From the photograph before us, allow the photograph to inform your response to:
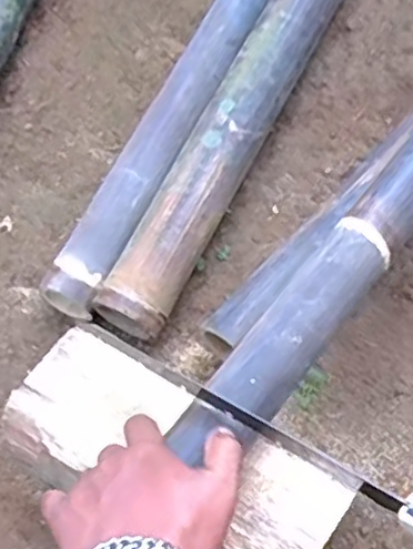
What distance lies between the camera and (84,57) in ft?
2.986

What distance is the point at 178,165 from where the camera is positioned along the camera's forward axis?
2.494ft

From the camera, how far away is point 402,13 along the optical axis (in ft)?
2.948

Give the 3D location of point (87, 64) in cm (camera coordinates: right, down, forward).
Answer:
(-14.0, -24.2, 90.6)

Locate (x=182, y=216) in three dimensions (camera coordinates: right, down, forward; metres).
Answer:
(-0.023, -0.053, 0.718)

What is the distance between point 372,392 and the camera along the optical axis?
2.250 feet

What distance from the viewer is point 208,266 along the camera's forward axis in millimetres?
768

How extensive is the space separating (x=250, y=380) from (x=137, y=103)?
46.5 centimetres

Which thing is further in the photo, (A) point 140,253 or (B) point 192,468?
(A) point 140,253

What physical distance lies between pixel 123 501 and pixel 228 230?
1.371ft

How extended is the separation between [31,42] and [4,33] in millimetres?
60

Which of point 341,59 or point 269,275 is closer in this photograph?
point 269,275

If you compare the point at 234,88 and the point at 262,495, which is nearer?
the point at 262,495

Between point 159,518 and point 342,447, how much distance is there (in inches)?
11.59

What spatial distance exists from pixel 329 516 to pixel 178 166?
1.298 ft

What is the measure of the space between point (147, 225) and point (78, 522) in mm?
350

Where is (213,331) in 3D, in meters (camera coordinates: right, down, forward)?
(0.007, 0.052, 0.655)

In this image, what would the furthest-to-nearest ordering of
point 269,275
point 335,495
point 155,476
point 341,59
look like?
point 341,59 > point 269,275 > point 335,495 > point 155,476

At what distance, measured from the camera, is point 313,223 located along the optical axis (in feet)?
2.292

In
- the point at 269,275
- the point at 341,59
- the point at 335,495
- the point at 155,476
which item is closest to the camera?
the point at 155,476

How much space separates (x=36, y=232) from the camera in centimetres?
80.1

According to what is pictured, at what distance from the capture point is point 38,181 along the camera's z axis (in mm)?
833

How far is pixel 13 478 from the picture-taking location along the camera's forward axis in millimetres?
673
